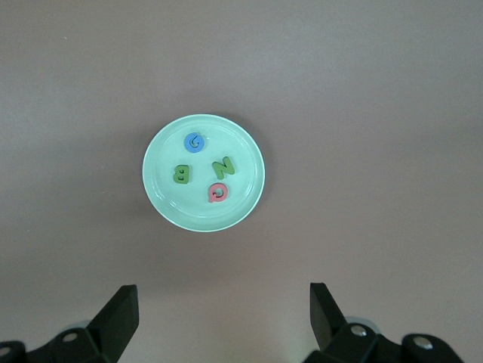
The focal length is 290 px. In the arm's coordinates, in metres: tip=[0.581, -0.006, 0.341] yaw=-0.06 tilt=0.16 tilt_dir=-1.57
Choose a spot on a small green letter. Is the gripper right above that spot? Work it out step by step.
Small green letter: at (227, 168)
Going straight down, the gripper lands at: (232, 162)
Error right in the image ≈ -0.008 m
Error up in the image ≈ -0.010 m
Image right, in the arm's axes = (cos(yaw), sin(yaw)) = (cos(-0.06), sin(-0.06)) = (0.998, -0.060)
Image up, in the arm's axes = (-sin(yaw), cos(yaw)) = (0.060, 0.998)
Move = error right × image right + error up × image up = -0.008 × (0.998, -0.060) + (-0.010) × (0.060, 0.998) = (-0.009, -0.010) m
New position = tip + move = (0.581, -0.006) + (-0.009, -0.010) = (0.572, -0.016) m
Length of the move = √((-0.009)² + (-0.010)²) = 0.013 m
Lined up (within 0.02 m)? 0.013 < 0.02, so yes
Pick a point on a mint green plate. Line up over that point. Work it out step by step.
Mint green plate: at (186, 204)
Going straight down, the gripper lands at: (232, 162)
Error right in the image ≈ -0.082 m
Error up in the image ≈ -0.073 m
Image right, in the arm's axes = (cos(yaw), sin(yaw)) = (cos(-0.06), sin(-0.06)) = (0.998, -0.060)
Image up, in the arm's axes = (-sin(yaw), cos(yaw)) = (0.060, 0.998)
Move = error right × image right + error up × image up = -0.082 × (0.998, -0.060) + (-0.073) × (0.060, 0.998) = (-0.086, -0.068) m
New position = tip + move = (0.581, -0.006) + (-0.086, -0.068) = (0.495, -0.074) m
Length of the move = √((-0.086)² + (-0.068)²) = 0.110 m
Lined up before the move (within 0.02 m)? 0.110 ≥ 0.02, so no
